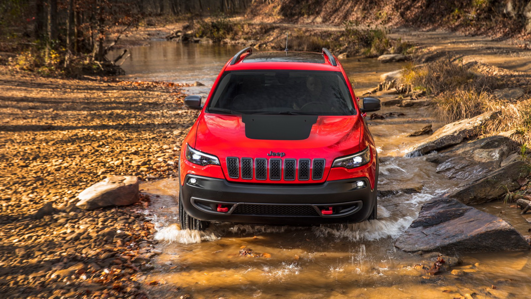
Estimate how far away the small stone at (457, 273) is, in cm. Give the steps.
Opposite edges: (450, 271), (466, 273)
True size ≈ 13.8 cm
Apparent size = √((466 - 450)² + (273 - 271)²) = 16 px
Focal length ≈ 440 px
Depth = focal length · true size / apparent size = 440 · 13.8 / 16 = 379.5 cm
